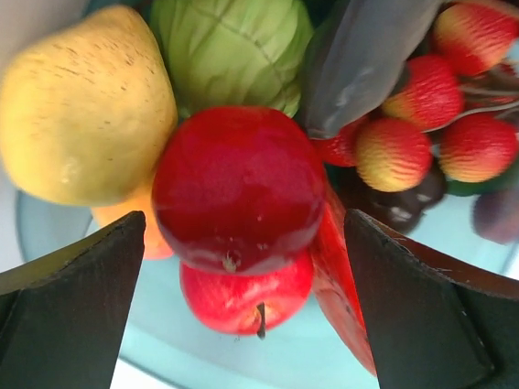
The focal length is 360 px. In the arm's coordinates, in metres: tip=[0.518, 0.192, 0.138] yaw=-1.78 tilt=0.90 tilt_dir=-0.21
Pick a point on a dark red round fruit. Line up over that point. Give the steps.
Dark red round fruit: pixel (236, 187)
Going straight down, the gripper lands at: (244, 218)
Gap right in the picture ≈ -0.002 m
Gap up in the picture ≈ 0.013 m
Picture right, in the arm's axes = (cos(yaw), sin(yaw)) = (cos(-1.78), sin(-1.78)) = (-0.208, -0.978)
Picture up, in the arm's axes = (-sin(yaw), cos(yaw)) = (0.978, -0.208)
Move = gap right × picture right + gap up × picture up = -0.002 × (-0.208, -0.978) + 0.013 × (0.978, -0.208) = (0.013, -0.001) m
Target = tip + move = (0.518, 0.192) + (0.013, -0.001) = (0.531, 0.191) m
Length of the move = √(0.013² + (-0.001)²) = 0.013 m
Lined up already (within 0.02 m)? 0.013 < 0.02, so yes
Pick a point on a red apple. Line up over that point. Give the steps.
Red apple: pixel (245, 296)
Going straight down, the gripper lands at: (244, 218)
Gap right in the picture ≈ -0.001 m
Gap up in the picture ≈ -0.045 m
Picture right, in the arm's axes = (cos(yaw), sin(yaw)) = (cos(-1.78), sin(-1.78)) = (-0.208, -0.978)
Picture up, in the arm's axes = (-sin(yaw), cos(yaw)) = (0.978, -0.208)
Move = gap right × picture right + gap up × picture up = -0.001 × (-0.208, -0.978) + (-0.045) × (0.978, -0.208) = (-0.044, 0.010) m
Target = tip + move = (0.518, 0.192) + (-0.044, 0.010) = (0.474, 0.202) m
Length of the move = √((-0.044)² + 0.010²) = 0.045 m
Lined up already (within 0.02 m)? 0.045 ≥ 0.02, so no
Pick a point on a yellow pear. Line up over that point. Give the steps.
Yellow pear: pixel (81, 110)
Going straight down, the gripper lands at: (244, 218)
Gap right in the picture ≈ -0.053 m
Gap up in the picture ≈ 0.040 m
Picture right, in the arm's axes = (cos(yaw), sin(yaw)) = (cos(-1.78), sin(-1.78)) = (-0.208, -0.978)
Picture up, in the arm's axes = (-sin(yaw), cos(yaw)) = (0.978, -0.208)
Move = gap right × picture right + gap up × picture up = -0.053 × (-0.208, -0.978) + 0.040 × (0.978, -0.208) = (0.050, 0.044) m
Target = tip + move = (0.518, 0.192) + (0.050, 0.044) = (0.568, 0.236) m
Length of the move = √(0.050² + 0.044²) = 0.067 m
Lined up already (within 0.02 m)? 0.067 ≥ 0.02, so no
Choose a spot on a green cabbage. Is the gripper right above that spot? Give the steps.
Green cabbage: pixel (226, 36)
Going straight down, the gripper lands at: (244, 218)
Gap right in the picture ≈ -0.007 m
Gap up in the picture ≈ 0.079 m
Picture right, in the arm's axes = (cos(yaw), sin(yaw)) = (cos(-1.78), sin(-1.78)) = (-0.208, -0.978)
Picture up, in the arm's axes = (-sin(yaw), cos(yaw)) = (0.978, -0.208)
Move = gap right × picture right + gap up × picture up = -0.007 × (-0.208, -0.978) + 0.079 × (0.978, -0.208) = (0.079, -0.010) m
Target = tip + move = (0.518, 0.192) + (0.079, -0.010) = (0.597, 0.182) m
Length of the move = √(0.079² + (-0.010)²) = 0.080 m
Lined up (within 0.02 m)? 0.080 ≥ 0.02, so no
